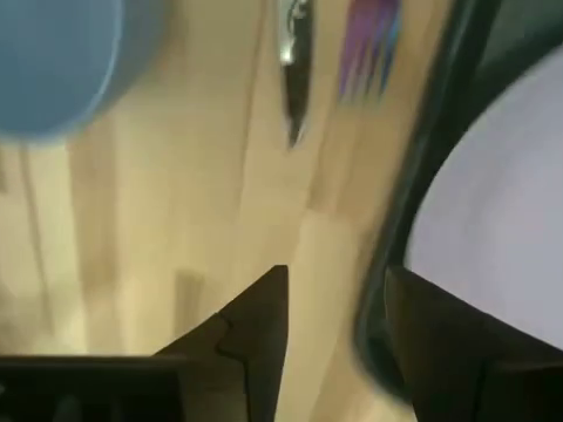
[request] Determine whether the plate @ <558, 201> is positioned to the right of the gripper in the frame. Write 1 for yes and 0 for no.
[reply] 1
